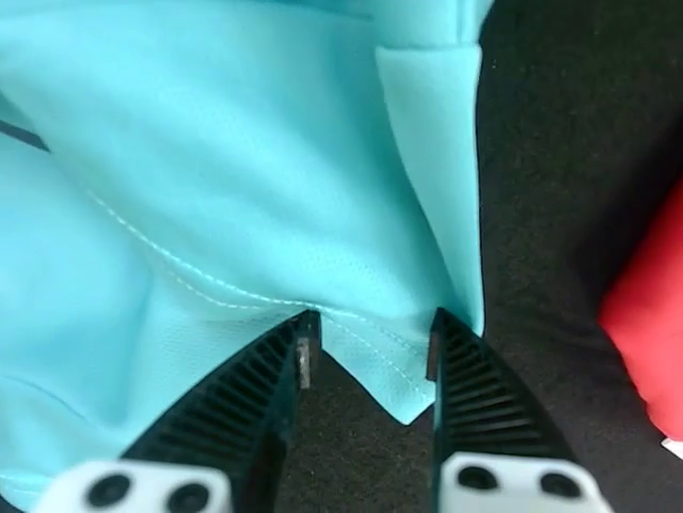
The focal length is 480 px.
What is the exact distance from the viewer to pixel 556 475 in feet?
0.253

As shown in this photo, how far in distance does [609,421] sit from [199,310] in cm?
15.8

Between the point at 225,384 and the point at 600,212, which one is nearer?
the point at 225,384

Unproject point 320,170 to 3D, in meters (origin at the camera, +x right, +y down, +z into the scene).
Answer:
(-0.004, -0.022, 0.134)

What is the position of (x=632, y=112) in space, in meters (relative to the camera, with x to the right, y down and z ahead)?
(0.087, -0.040, 0.142)

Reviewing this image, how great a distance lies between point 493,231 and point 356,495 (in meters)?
0.123

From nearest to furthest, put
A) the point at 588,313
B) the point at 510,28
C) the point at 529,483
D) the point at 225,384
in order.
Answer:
the point at 529,483
the point at 225,384
the point at 510,28
the point at 588,313

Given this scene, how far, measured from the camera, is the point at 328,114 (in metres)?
0.132

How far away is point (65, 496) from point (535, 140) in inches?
5.59

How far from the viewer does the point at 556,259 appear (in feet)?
0.525

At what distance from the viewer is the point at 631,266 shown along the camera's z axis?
0.488 ft

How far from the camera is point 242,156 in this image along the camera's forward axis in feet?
0.430

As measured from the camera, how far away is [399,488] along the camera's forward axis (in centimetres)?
19.9

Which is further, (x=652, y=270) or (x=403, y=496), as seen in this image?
(x=403, y=496)

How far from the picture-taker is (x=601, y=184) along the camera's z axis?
150 millimetres

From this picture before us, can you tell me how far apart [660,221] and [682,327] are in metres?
0.031

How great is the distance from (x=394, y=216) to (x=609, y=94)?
0.071m

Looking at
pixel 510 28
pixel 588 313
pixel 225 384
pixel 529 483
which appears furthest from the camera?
pixel 588 313

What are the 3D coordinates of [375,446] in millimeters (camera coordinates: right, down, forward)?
(15, 77, 191)

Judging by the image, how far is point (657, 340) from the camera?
0.142m

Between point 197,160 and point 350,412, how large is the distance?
0.110 metres

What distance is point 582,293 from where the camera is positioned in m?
0.165
